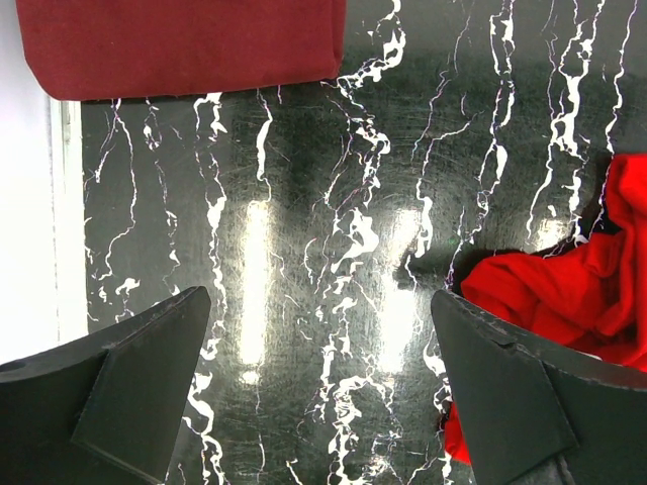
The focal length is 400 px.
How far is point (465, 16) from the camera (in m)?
0.30
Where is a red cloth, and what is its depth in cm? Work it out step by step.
Location: (91, 50)
Endpoints: (24, 50), (342, 50)
Span in the image = 342 - 24 = 318 px
Real span ~ 22.9 cm
Distance = focal length * real span / span in the image = 400 * 22.9 / 318 = 28.8 cm
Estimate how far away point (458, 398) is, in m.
0.12
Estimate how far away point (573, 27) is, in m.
0.31
